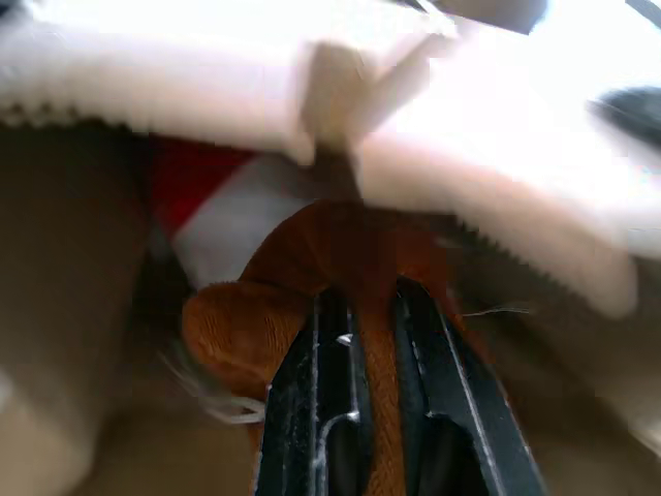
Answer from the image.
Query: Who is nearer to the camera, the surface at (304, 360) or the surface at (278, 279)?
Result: the surface at (304, 360)
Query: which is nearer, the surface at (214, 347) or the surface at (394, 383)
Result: the surface at (394, 383)
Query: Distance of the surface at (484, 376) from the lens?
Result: ~70 mm
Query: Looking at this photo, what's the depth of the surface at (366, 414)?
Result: ~64 mm
